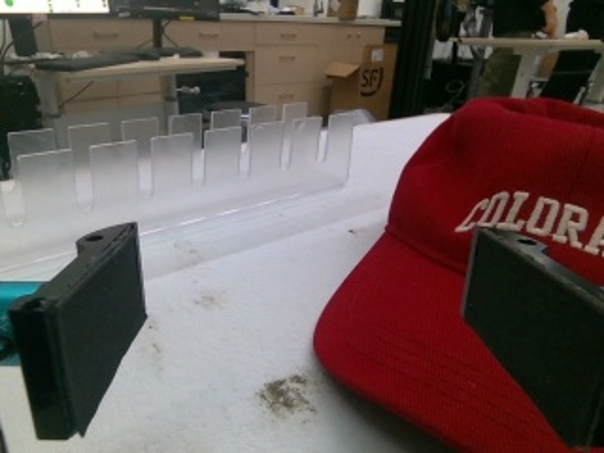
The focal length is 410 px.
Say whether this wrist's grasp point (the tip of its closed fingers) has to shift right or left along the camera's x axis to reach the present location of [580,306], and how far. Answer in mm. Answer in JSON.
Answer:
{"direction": "right", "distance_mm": 46}

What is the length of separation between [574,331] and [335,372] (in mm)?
113

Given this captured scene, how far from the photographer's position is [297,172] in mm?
351

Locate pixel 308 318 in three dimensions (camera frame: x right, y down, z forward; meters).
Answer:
(0.003, 0.047, 0.213)

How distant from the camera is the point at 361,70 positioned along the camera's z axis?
3079 millimetres

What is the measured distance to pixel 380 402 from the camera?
15.9 centimetres

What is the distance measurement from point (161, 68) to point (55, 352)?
1.568 metres

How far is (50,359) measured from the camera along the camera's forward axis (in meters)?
0.060

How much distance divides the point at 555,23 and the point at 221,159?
289.9cm

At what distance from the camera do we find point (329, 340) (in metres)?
0.187

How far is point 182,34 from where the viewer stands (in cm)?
246.6

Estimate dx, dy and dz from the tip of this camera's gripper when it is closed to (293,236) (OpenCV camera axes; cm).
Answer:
(-0.5, 0.0, 17.8)

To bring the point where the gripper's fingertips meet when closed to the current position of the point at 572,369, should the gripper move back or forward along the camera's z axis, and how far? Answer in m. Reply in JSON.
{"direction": "back", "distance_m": 0.041}

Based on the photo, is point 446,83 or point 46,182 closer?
point 46,182

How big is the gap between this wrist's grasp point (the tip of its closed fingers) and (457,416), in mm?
93

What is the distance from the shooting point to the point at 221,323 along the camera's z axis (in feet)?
0.668

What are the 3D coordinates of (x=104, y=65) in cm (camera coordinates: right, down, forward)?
(-67.4, -55.2, 133.5)

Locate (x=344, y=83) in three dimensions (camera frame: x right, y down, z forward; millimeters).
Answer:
(310, -1070, 3115)

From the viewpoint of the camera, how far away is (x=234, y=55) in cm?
275.6

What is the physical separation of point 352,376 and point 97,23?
101.44 inches

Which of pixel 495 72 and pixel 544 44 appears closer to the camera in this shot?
pixel 544 44

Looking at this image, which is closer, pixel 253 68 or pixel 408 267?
pixel 408 267

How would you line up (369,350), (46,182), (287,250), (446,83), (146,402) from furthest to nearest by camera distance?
(446,83)
(287,250)
(46,182)
(369,350)
(146,402)

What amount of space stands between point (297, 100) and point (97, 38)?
153.0cm

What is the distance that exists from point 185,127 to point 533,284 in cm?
26.0

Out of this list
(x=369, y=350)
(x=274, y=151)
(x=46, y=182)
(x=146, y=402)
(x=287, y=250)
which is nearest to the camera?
(x=146, y=402)

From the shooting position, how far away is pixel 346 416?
16.1cm
